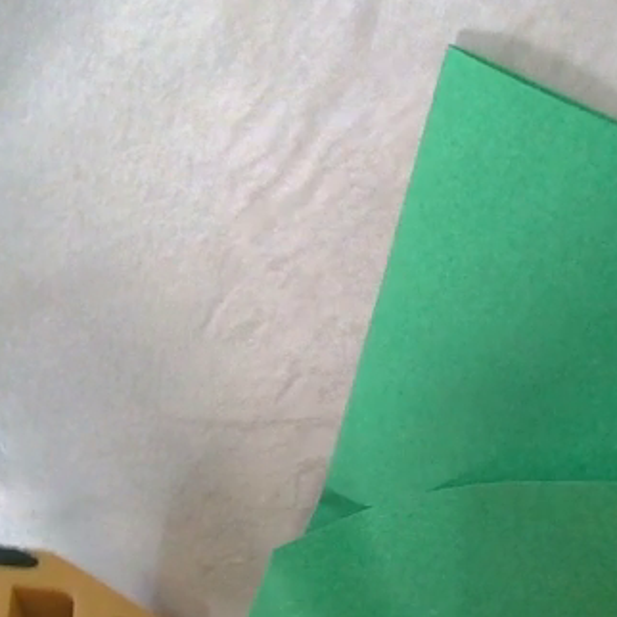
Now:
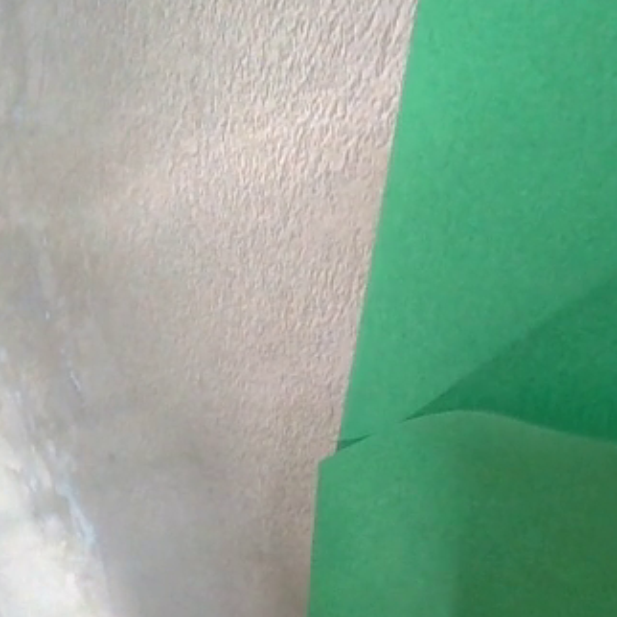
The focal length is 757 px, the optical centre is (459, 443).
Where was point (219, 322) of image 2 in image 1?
[105, 380]
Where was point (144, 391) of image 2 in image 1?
[55, 447]
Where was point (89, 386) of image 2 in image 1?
[13, 450]
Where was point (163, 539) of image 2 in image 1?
hidden
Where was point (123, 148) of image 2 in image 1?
[32, 251]
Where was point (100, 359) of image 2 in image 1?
[21, 425]
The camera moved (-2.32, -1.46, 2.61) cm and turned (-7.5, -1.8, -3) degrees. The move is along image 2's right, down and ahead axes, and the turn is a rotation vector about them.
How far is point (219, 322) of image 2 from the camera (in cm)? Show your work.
Same point in image 1: (105, 380)
Lens distortion: small
Without the rotation = (105, 380) rotated by (7.5, 1.8, 3) degrees = (133, 262)
Shift in x = 133 - 219 = -86 px
Pixels from centre = 133 - 459 = -326 px
Depth = (focal length · move right - pixels from centre · move ahead) / shift = (757 · (-2.32) - (-326) · 2.61) / (-86) = (-1756.24 - (-850.86)) / (-86) = -905.38 / (-86) = 10.5 cm
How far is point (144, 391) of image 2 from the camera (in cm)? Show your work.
Same point in image 1: (55, 447)
Lens distortion: small
Without the rotation = (55, 447) rotated by (7.5, 1.8, 3) degrees = (84, 328)
Shift in y = 328 - 391 = -63 px
Pixels from centre = 328 - 443 = -115 px
Depth = (focal length · move down - pixels from centre · move ahead) / shift = (757 · (-1.46) - (-115) · 2.61) / (-63) = (-1105.22 - (-300.15)) / (-63) = -805.07 / (-63) = 12.8 cm
